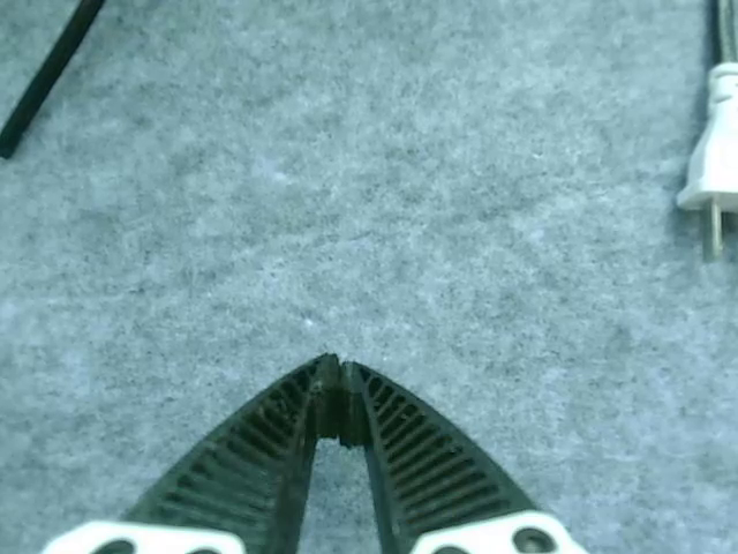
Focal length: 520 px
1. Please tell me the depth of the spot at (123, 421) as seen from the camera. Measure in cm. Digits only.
13.6
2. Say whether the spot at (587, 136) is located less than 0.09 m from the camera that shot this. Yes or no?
No
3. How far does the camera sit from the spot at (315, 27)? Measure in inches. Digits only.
6.0
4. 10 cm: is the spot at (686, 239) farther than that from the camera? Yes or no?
Yes
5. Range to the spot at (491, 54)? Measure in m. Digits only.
0.148
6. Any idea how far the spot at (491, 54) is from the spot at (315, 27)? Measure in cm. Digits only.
5.2
